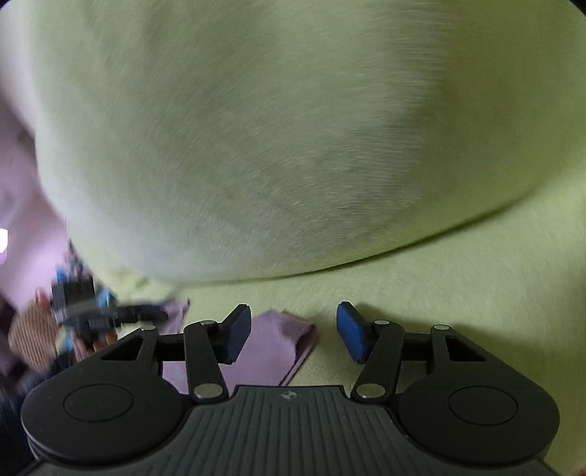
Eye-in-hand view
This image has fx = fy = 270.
(1) From this vantage point, how far off is point <448, 52> (m)?
Solution: 0.066 m
(2) From this vantage point, how far off is point <375, 309> (m)?
Solution: 0.140 m
(3) From this vantage point, how far off is point <440, 217> (m)?
Solution: 0.127 m
(4) From this vantage point, how far off is point <481, 104> (m)?
Solution: 0.079 m
(5) From this vantage point, how far off is point <178, 324> (m)?
Solution: 0.299 m
(6) From this vantage point, how far off is point <396, 147> (m)?
Solution: 0.105 m
(7) please estimate depth for point <468, 133>
Use m.
Solution: 0.091 m
(8) If you stretched a string from point <375, 309> straight to point <178, 324>, how long would it be (m)?
Solution: 0.250 m
